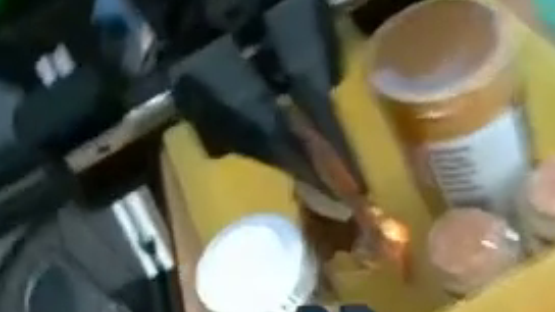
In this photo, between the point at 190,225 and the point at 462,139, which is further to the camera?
the point at 190,225

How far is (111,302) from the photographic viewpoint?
1.04 meters

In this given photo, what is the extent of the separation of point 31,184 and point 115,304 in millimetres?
568

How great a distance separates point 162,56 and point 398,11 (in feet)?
0.36

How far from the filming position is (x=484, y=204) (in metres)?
0.29

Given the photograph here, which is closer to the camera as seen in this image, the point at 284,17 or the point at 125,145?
the point at 284,17

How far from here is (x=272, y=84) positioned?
0.28 metres

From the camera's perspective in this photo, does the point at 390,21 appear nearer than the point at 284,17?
No

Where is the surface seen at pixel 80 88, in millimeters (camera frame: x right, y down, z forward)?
(-76, -25, 261)

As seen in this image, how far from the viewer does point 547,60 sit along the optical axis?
0.31 meters

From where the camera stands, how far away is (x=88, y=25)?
12.66 inches

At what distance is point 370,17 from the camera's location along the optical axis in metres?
0.31

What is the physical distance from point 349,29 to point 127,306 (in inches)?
33.08

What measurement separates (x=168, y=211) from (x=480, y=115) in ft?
0.76

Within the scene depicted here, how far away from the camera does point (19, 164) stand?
1.758 ft

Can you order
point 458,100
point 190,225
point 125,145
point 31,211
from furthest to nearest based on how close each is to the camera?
point 31,211
point 190,225
point 125,145
point 458,100

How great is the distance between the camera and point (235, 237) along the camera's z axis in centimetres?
25.1

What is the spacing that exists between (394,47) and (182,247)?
0.19 m

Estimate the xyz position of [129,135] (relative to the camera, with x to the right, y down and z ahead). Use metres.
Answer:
(-0.060, -0.008, 0.272)

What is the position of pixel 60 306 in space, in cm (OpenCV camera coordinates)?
(-33.8, 23.5, 101.7)

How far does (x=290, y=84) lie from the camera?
0.26 metres

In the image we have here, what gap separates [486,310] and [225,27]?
0.491ft

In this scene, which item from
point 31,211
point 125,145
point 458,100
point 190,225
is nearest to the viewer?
point 458,100
